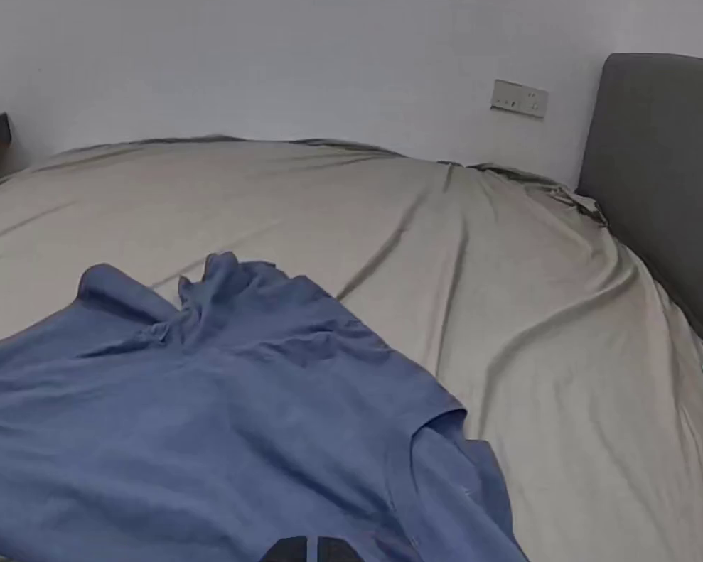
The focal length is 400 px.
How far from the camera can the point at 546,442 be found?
0.332 meters

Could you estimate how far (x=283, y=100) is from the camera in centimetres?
127.5

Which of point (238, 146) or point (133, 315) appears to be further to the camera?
point (238, 146)

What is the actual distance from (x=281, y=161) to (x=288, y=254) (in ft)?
1.892

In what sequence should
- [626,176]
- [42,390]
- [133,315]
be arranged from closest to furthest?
[42,390] → [133,315] → [626,176]

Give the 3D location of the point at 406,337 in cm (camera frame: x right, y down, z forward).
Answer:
(6.1, 6.2, 44.6)

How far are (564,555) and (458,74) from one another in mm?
1281

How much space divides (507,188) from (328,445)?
100.6 centimetres

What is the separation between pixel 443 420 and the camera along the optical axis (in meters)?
0.325

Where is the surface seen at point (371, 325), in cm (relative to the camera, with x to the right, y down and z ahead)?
(2.3, 4.9, 45.8)

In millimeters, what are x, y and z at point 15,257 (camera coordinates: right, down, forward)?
(-594, -80, 566)

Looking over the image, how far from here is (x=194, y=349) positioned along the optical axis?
388 millimetres

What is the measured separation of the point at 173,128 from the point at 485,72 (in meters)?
1.060

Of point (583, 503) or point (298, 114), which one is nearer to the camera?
point (583, 503)

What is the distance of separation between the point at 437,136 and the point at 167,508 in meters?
1.295

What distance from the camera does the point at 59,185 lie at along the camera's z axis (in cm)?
93.4

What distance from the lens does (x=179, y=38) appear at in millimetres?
1172

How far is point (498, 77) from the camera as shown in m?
1.152

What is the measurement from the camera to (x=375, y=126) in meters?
1.290

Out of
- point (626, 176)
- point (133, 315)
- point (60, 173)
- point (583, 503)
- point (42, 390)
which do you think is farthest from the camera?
point (60, 173)

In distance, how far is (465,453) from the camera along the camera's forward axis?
0.296 metres

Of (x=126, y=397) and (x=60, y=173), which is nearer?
(x=126, y=397)

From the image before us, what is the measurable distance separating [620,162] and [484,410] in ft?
3.133
